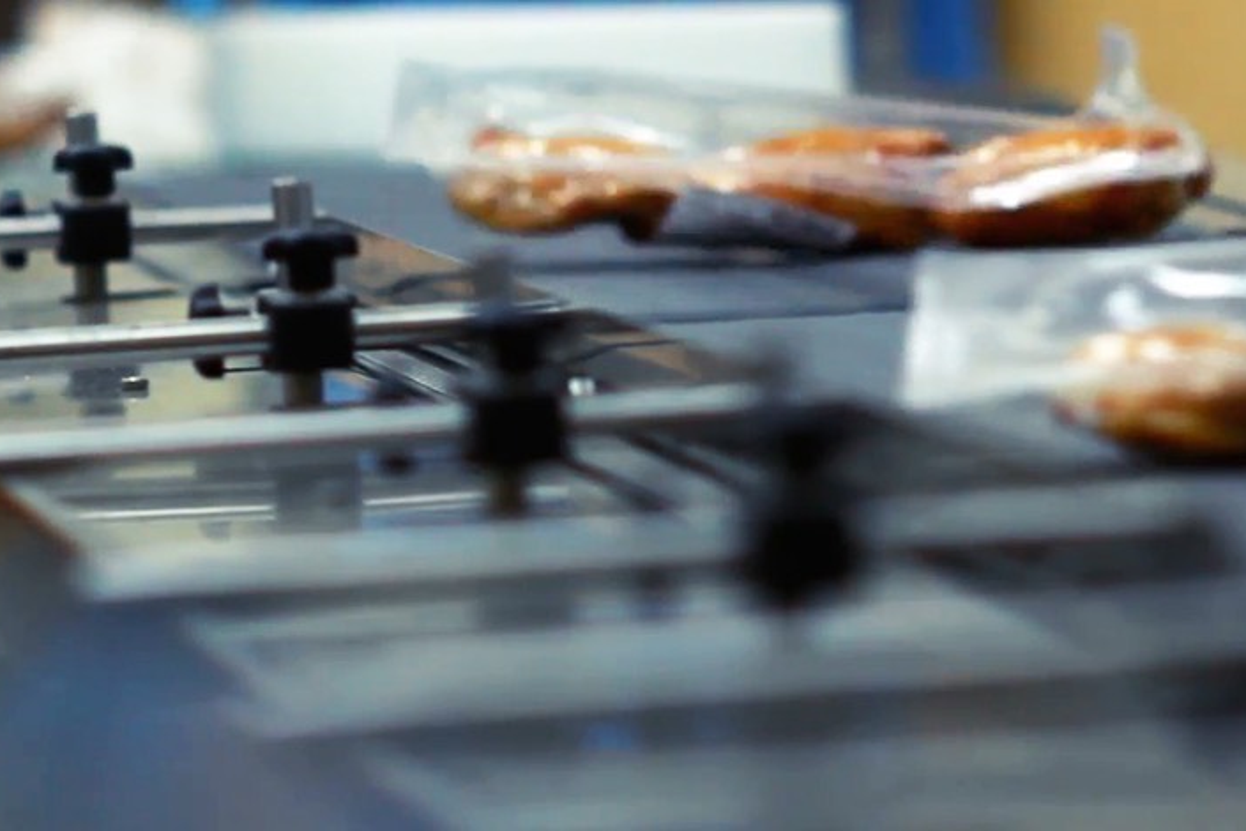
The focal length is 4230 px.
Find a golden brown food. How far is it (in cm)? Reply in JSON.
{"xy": [1068, 205], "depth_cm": 144.9}
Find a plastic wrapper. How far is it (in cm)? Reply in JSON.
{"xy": [796, 163], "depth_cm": 150.6}
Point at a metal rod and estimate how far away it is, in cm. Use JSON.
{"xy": [601, 545], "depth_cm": 102.3}
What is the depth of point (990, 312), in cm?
119.5
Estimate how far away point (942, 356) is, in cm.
118.0
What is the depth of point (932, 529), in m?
1.033
